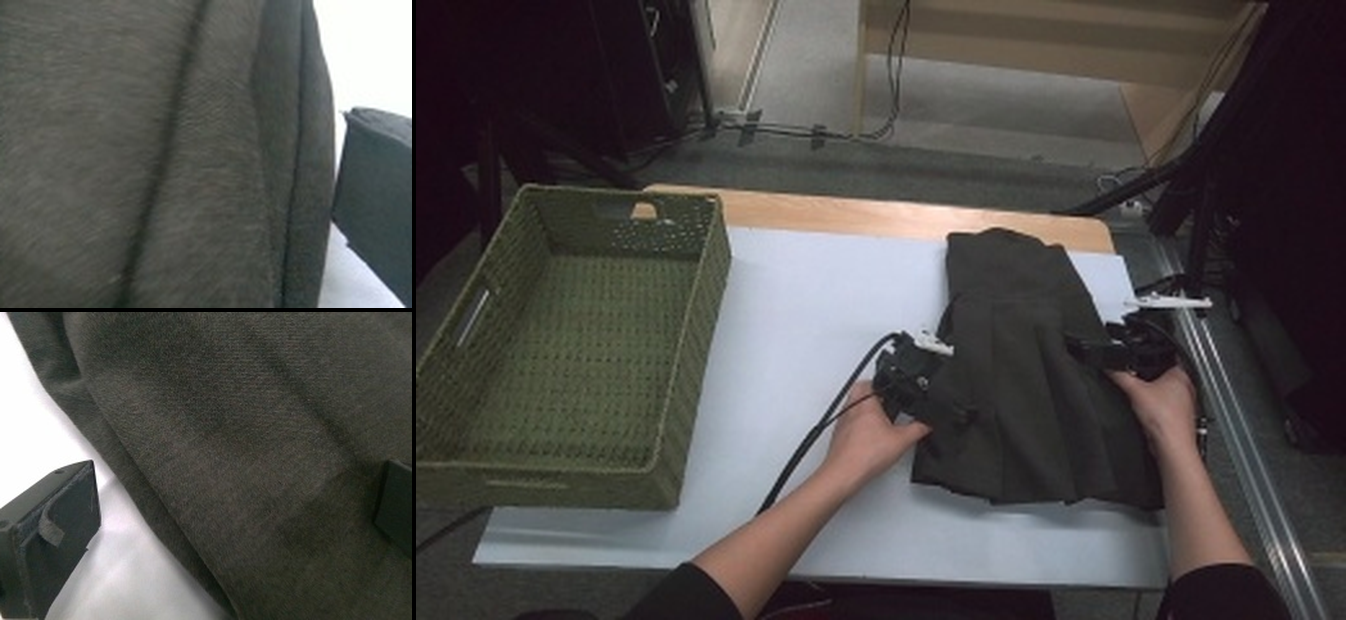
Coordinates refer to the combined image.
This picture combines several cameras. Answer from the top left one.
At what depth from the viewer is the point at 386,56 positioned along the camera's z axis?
15.0 centimetres

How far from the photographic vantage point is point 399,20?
15.5 cm

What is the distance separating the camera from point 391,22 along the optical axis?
0.508 ft

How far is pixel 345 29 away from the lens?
15.3 cm

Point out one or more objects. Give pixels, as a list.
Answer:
- skirt [64, 41]

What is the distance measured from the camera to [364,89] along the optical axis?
0.143 metres
